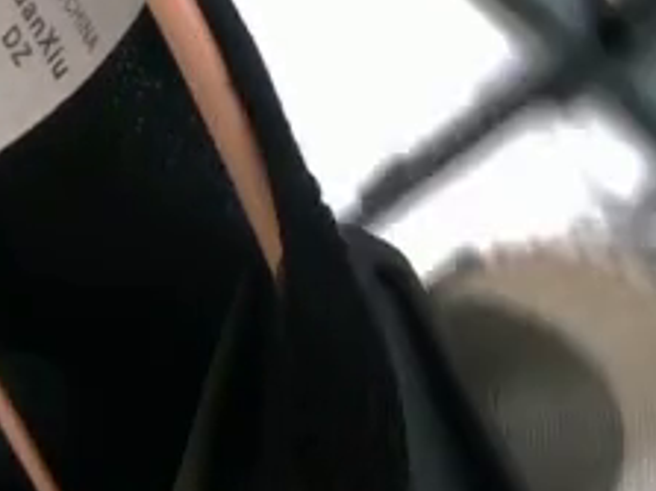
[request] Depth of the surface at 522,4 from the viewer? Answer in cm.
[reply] Roughly 138.7 cm
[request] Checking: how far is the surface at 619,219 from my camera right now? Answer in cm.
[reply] Roughly 134.9 cm
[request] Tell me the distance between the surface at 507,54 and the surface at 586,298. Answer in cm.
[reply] Roughly 61.6 cm
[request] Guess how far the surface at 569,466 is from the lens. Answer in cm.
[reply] Roughly 97.2 cm
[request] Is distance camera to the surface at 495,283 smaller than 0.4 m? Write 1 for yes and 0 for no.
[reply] 0
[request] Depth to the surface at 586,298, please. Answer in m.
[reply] Roughly 0.849 m
